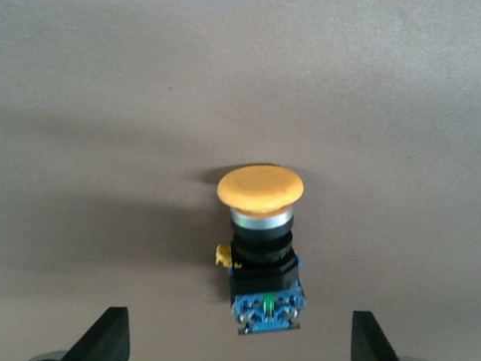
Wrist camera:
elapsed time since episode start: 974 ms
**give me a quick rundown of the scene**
A mushroom-style push button with a yellow-orange cap, a black body and a blue contact block is lying on a plain greyish-beige surface. Two dark gripper fingers show at the bottom edge, one on each side, with nothing held between them. Soft shadows fall to the left of the button.

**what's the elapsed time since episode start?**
It's 974 ms since the episode started.

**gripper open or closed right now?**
open

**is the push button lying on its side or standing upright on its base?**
lying on its side

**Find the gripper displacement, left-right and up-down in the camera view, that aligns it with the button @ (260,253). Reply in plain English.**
0.8 cm to the right and 3.1 cm up in the gripper's own frame.

